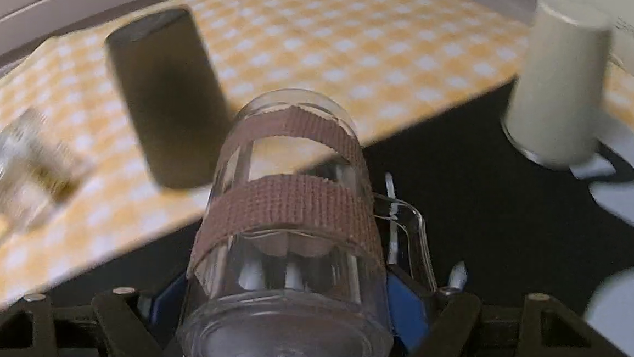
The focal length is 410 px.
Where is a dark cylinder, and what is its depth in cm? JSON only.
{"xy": [166, 98], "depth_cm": 24.6}
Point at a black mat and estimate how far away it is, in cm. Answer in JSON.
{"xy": [508, 215], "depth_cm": 22.8}
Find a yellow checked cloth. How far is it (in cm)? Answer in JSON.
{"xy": [343, 32], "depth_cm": 42.8}
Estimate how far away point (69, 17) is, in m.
0.58
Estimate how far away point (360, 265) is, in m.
0.12
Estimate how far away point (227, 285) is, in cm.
10.6
